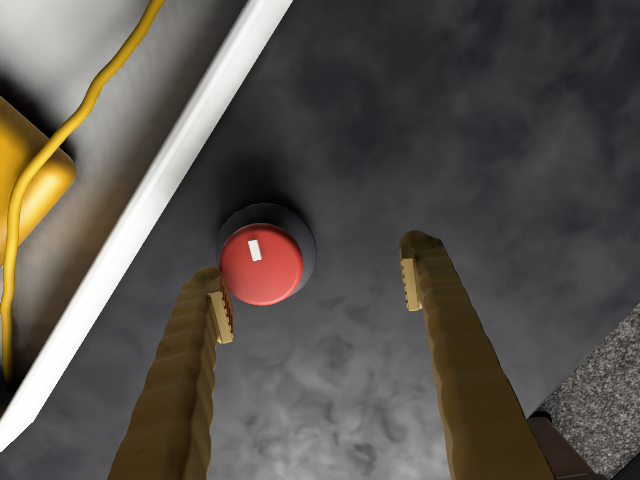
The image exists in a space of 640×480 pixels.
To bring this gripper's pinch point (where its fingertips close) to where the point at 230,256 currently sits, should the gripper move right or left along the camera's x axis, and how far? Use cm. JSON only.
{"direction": "left", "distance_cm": 5.5}

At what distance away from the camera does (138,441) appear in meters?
0.091

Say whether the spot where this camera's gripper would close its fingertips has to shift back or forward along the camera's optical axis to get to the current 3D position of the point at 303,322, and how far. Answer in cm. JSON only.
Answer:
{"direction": "forward", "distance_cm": 5.0}

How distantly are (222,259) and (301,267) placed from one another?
52mm

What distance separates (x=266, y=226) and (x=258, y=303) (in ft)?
0.174

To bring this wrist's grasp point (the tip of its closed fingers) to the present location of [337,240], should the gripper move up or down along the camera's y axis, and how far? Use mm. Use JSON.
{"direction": "up", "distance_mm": 25}

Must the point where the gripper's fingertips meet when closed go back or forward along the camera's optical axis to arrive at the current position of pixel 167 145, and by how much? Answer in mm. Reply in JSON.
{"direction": "back", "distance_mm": 32}

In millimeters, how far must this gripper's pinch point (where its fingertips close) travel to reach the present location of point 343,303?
58

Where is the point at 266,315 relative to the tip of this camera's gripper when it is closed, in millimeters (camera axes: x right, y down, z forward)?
(-40, 35, 48)

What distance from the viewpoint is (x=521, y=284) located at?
27.9 centimetres

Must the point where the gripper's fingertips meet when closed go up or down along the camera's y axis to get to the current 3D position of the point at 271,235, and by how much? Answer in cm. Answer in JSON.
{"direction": "up", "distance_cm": 2.8}

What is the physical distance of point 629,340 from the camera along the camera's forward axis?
3.711ft

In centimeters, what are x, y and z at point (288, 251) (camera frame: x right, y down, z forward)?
(-2.1, 0.7, 22.7)

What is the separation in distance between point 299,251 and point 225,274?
2.01 inches

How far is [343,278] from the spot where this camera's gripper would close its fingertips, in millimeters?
48

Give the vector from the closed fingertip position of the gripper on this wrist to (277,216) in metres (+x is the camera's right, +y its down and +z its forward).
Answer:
(-0.027, -0.042, 0.018)

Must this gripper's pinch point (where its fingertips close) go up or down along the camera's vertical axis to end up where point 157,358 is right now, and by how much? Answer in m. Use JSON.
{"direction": "down", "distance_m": 0.020}

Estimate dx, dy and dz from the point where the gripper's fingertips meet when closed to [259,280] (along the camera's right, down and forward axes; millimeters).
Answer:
(-37, 1, -1)

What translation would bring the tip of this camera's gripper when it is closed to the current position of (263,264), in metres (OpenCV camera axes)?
(-0.034, -0.009, -0.004)

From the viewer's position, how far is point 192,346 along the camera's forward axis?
0.460ft
